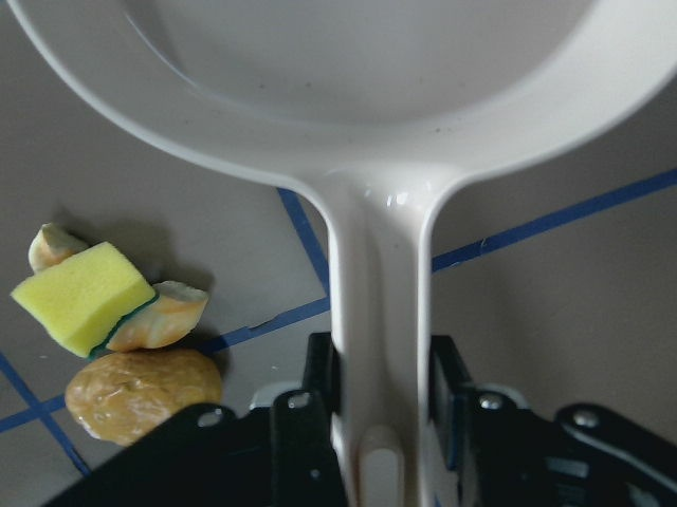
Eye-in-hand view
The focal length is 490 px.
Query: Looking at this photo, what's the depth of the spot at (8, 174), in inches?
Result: About 11.1in.
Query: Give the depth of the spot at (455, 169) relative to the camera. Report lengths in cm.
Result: About 14.9cm.
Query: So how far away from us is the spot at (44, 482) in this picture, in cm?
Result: About 35.2cm.
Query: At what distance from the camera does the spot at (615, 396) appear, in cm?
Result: About 32.7cm.
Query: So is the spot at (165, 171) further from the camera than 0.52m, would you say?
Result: No.
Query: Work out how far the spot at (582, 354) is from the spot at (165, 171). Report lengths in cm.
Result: About 28.5cm.
